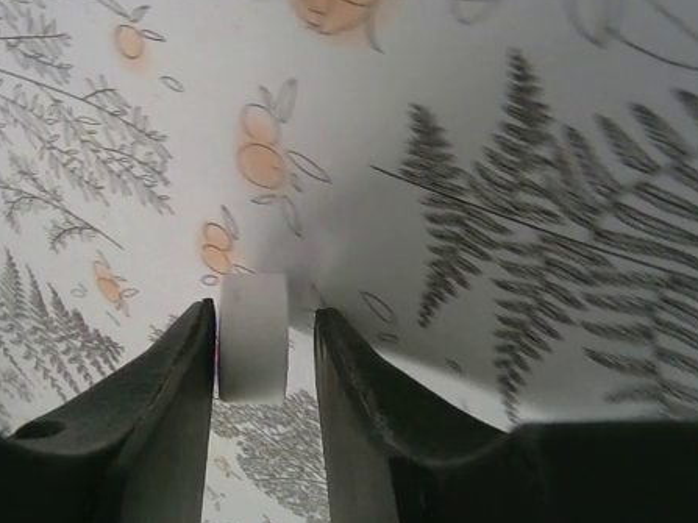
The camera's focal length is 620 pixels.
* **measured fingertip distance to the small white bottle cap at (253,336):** 1.1 cm.
